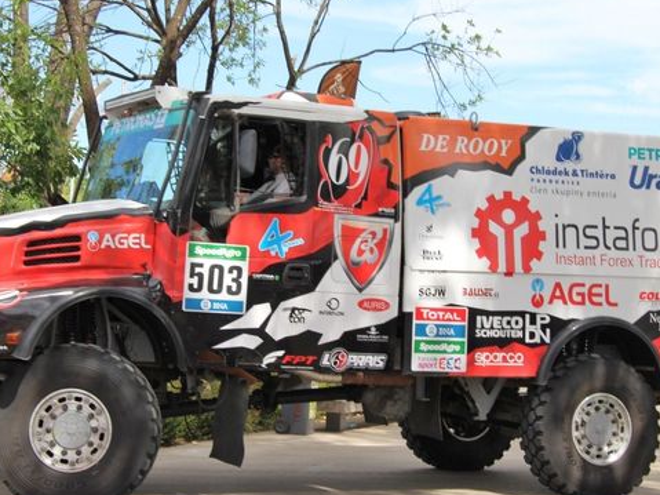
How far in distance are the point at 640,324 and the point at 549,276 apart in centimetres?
99

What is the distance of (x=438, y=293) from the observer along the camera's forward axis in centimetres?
1080

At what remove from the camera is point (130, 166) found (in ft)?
34.8

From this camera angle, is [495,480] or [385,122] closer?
[385,122]

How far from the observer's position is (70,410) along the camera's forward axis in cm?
945

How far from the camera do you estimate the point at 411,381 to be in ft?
36.3

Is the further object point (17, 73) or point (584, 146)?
point (17, 73)

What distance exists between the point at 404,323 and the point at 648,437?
2.39 metres

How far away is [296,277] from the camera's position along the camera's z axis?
10.3 meters

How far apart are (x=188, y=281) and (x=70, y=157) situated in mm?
4987

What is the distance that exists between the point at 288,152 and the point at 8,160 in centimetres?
508

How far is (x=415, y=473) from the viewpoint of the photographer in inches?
509

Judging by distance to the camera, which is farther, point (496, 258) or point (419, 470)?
point (419, 470)

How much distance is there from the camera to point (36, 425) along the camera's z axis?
9.37m

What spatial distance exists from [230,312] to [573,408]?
120 inches

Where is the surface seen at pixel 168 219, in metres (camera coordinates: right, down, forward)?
(-1.19, -0.20, 9.93)

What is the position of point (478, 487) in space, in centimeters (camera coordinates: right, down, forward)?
(132, 213, 1205)

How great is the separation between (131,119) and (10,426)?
283 cm

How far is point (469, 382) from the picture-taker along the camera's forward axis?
1137 cm

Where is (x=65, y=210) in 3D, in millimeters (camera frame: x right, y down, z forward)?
(-1976, -278, 10063)

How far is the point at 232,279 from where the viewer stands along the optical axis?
1009 centimetres

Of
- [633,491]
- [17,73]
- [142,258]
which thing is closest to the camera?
[142,258]

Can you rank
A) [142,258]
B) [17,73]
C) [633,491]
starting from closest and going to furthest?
1. [142,258]
2. [633,491]
3. [17,73]
